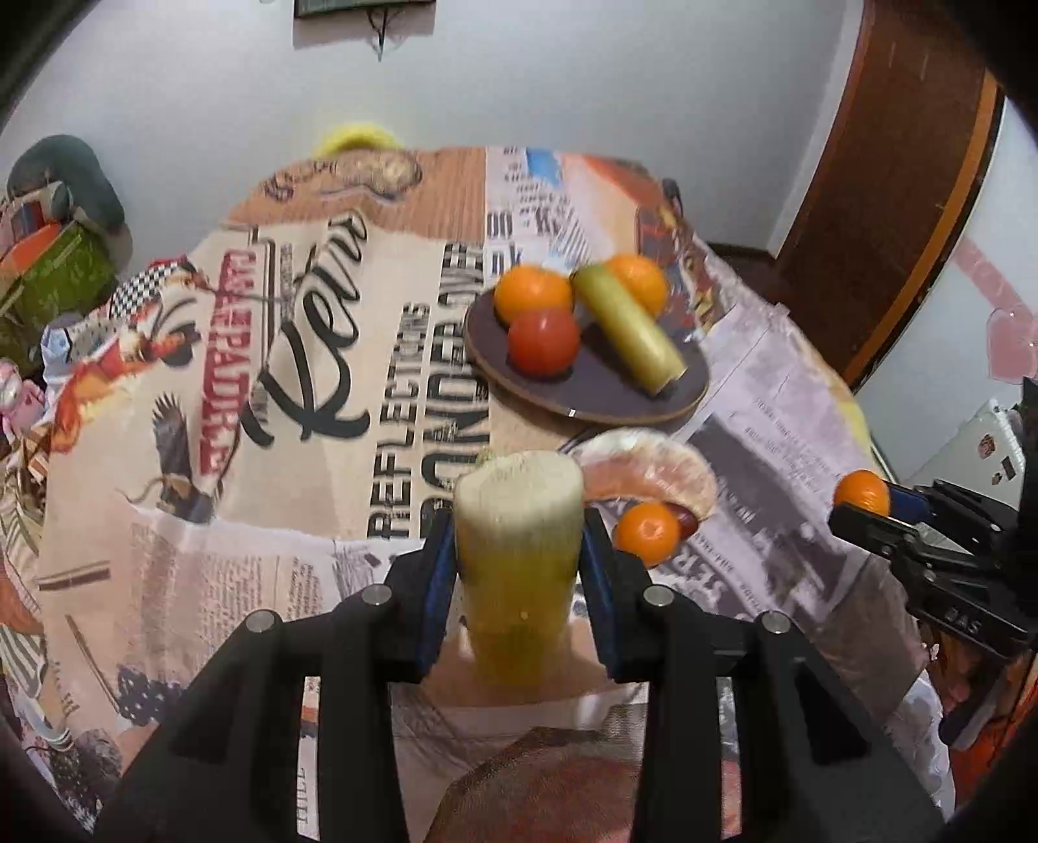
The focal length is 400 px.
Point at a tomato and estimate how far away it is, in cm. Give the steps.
Pixel: (542, 338)
Edges: (508, 342), (579, 342)
Apparent size = 579 - 508 = 71 px
Real size ≈ 4.7 cm
Distance = focal length · real size / apparent size = 400 · 4.7 / 71 = 26.5 cm
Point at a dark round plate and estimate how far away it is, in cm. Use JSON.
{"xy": [596, 390], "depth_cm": 27.8}
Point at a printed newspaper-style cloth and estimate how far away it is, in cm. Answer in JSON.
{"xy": [272, 431], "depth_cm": 21.5}
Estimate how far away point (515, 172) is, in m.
0.502
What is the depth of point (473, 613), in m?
0.116
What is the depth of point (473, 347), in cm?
27.0
